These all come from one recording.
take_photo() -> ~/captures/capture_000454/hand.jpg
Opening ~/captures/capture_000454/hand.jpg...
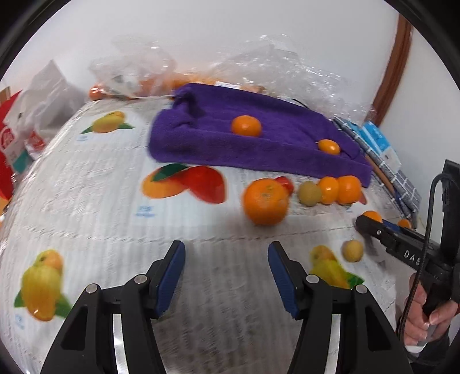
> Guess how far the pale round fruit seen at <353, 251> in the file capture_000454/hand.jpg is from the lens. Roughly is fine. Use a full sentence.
From where the picture was taken, the pale round fruit seen at <353, 251> in the file capture_000454/hand.jpg is about 138 millimeters away.
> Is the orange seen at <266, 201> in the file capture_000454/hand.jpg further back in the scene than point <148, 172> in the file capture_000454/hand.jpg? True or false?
false
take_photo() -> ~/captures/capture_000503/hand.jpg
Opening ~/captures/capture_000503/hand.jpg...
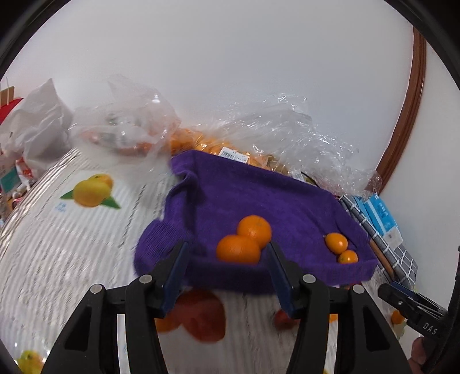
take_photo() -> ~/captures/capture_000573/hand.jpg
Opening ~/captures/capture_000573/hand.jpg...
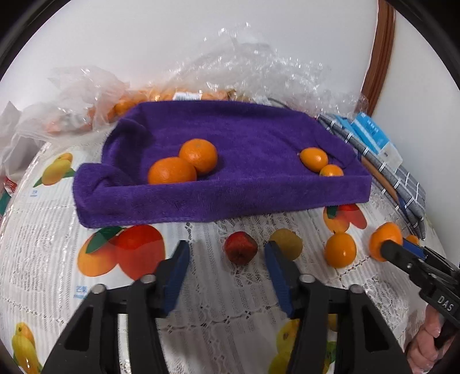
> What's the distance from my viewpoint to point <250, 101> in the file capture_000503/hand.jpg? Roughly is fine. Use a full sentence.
The z-distance from the camera to point <250, 101> in the file capture_000503/hand.jpg is 377 millimeters.
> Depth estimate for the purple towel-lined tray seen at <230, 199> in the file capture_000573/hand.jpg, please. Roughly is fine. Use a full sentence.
The photo places the purple towel-lined tray seen at <230, 199> in the file capture_000573/hand.jpg at a depth of 142 millimeters.
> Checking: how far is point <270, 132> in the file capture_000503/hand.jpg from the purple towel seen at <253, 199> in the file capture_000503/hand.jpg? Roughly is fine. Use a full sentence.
The vector from point <270, 132> in the file capture_000503/hand.jpg to the purple towel seen at <253, 199> in the file capture_000503/hand.jpg has a length of 205 millimeters.
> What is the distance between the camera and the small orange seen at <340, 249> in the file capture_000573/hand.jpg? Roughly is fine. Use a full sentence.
The camera is separated from the small orange seen at <340, 249> in the file capture_000573/hand.jpg by 124 millimeters.
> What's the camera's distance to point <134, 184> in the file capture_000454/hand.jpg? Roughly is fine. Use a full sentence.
Relative to the camera, point <134, 184> in the file capture_000454/hand.jpg sits at a depth of 152 millimeters.
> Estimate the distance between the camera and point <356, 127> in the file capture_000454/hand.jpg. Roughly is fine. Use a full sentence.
The estimated depth of point <356, 127> in the file capture_000454/hand.jpg from the camera is 390 millimeters.
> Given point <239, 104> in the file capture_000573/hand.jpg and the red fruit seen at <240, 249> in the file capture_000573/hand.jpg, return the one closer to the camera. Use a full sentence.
Of point <239, 104> in the file capture_000573/hand.jpg and the red fruit seen at <240, 249> in the file capture_000573/hand.jpg, the camera is closer to the red fruit seen at <240, 249> in the file capture_000573/hand.jpg.
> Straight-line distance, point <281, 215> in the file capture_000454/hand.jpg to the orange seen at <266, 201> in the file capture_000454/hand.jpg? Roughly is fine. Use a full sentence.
Point <281, 215> in the file capture_000454/hand.jpg and the orange seen at <266, 201> in the file capture_000454/hand.jpg are 20 millimeters apart.
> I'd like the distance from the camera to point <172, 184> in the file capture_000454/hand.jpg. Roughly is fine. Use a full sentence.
Point <172, 184> in the file capture_000454/hand.jpg has a depth from the camera of 162 millimeters.
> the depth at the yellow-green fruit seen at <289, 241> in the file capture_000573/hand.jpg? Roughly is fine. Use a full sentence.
The distance between the camera and the yellow-green fruit seen at <289, 241> in the file capture_000573/hand.jpg comes out to 126 millimeters.
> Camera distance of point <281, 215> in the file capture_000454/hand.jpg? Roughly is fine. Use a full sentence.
The distance between the camera and point <281, 215> in the file capture_000454/hand.jpg comes out to 140 millimeters.
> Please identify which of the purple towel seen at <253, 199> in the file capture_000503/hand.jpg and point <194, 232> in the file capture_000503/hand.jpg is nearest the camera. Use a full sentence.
Depth-wise, of the purple towel seen at <253, 199> in the file capture_000503/hand.jpg and point <194, 232> in the file capture_000503/hand.jpg, the nearer is point <194, 232> in the file capture_000503/hand.jpg.
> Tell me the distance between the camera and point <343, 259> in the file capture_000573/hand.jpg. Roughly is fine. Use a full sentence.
From the look of it, point <343, 259> in the file capture_000573/hand.jpg is 122 millimeters from the camera.
